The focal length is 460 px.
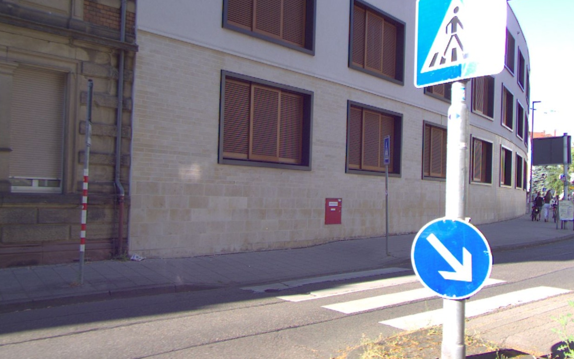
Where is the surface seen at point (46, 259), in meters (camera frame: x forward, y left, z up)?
(8.07, 4.28, -1.38)

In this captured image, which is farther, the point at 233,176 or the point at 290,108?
the point at 290,108

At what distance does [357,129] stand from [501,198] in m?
14.0

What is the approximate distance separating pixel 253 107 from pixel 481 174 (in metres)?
15.1

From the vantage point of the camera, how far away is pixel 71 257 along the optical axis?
27.4ft

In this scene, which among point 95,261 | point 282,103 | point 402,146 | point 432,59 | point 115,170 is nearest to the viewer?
point 432,59

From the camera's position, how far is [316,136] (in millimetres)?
12665

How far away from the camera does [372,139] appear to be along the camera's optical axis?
1485cm

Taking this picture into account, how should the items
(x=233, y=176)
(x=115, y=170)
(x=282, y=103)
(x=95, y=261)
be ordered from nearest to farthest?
(x=95, y=261), (x=115, y=170), (x=233, y=176), (x=282, y=103)

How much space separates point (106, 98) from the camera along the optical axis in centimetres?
880

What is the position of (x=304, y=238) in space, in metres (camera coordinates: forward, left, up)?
(12.39, -0.47, -1.53)

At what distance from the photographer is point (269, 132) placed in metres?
11.8

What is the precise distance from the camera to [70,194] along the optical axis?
6856 mm

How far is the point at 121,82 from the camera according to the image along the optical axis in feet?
29.7

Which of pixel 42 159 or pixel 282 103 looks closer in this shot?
pixel 42 159

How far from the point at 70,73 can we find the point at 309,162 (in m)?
6.35

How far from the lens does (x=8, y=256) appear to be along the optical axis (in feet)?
25.4

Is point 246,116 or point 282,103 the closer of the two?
point 246,116

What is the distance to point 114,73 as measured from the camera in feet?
29.2

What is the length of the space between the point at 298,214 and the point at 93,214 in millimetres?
5387

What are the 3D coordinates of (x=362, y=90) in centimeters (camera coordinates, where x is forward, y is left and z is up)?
(1411, -231, 261)

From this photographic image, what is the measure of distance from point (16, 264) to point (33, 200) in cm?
109

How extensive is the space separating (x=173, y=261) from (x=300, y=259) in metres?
2.69
